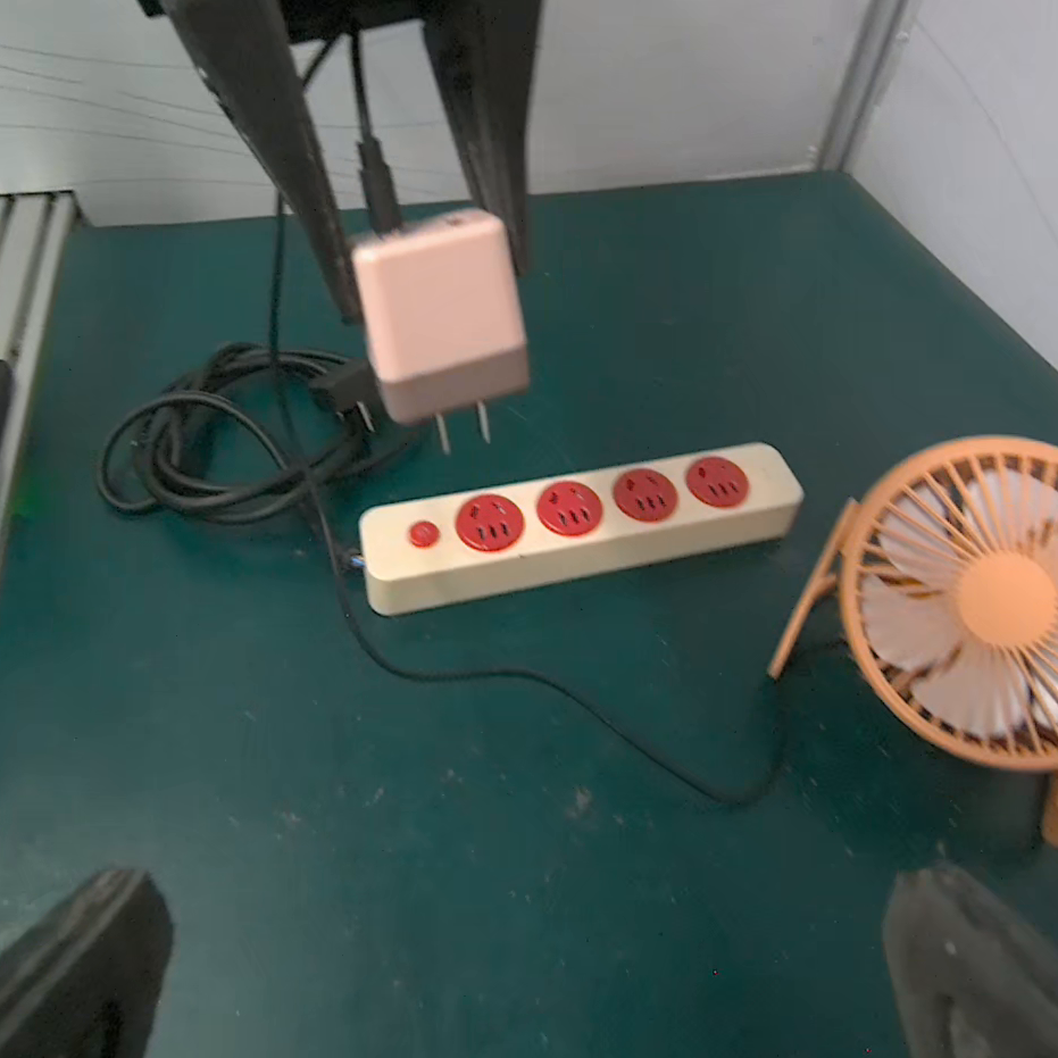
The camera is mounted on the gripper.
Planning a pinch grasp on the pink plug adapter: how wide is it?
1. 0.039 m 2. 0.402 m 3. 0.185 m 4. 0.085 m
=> 1.
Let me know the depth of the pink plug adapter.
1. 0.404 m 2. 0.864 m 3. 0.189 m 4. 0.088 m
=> 3.
